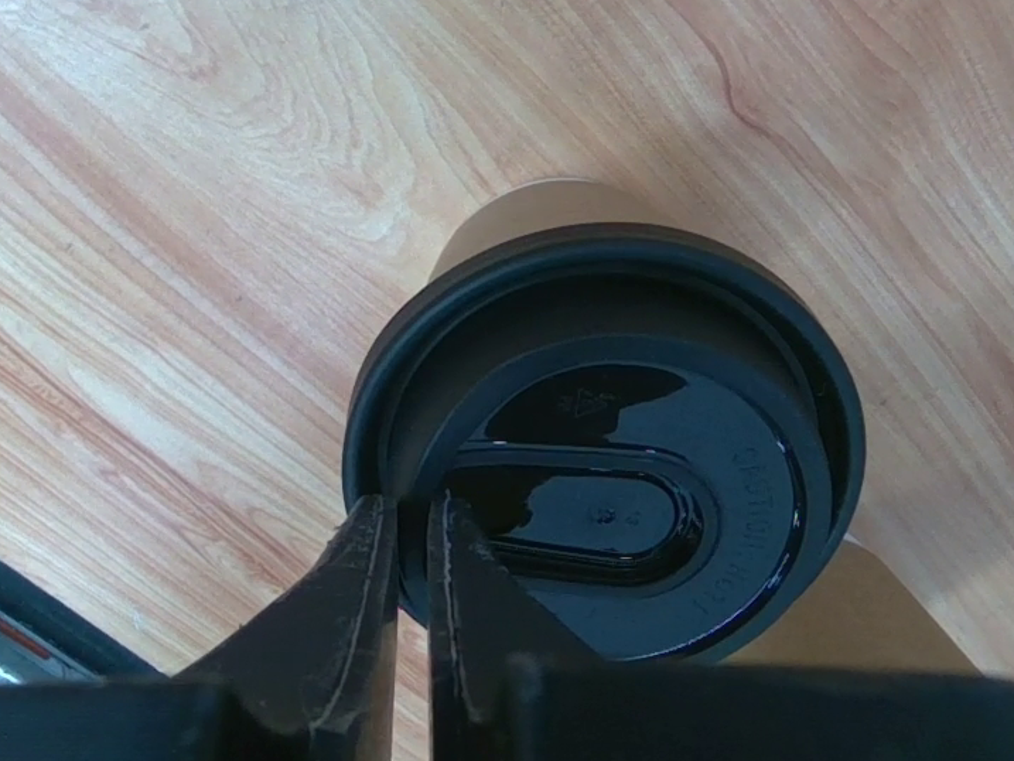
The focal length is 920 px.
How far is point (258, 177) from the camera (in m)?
0.229
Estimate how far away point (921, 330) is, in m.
0.237
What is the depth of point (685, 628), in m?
0.161
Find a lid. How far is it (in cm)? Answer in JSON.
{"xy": [605, 388], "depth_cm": 13.8}
